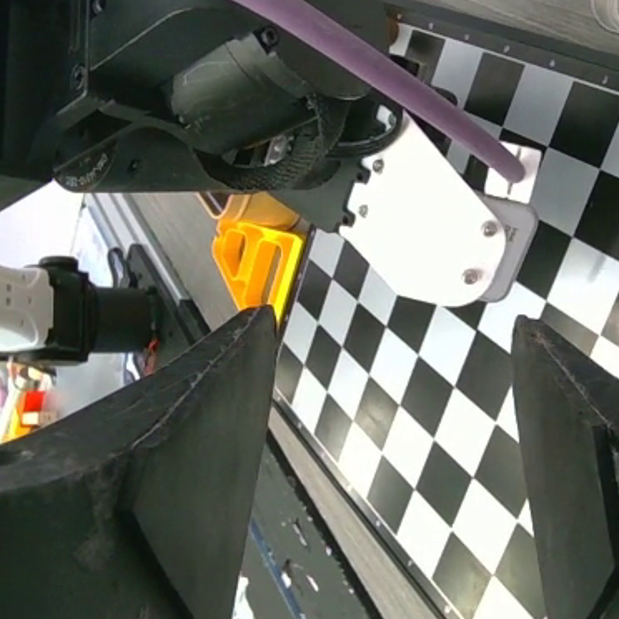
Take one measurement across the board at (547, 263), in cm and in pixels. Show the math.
Real size: about 27.7 cm
Endpoints: (432, 599), (618, 60)
Size in the image = sqrt((618 - 432)^2 + (599 - 60)^2) = 570 px
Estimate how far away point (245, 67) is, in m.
0.184
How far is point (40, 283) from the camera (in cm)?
57.6
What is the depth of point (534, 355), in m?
0.118
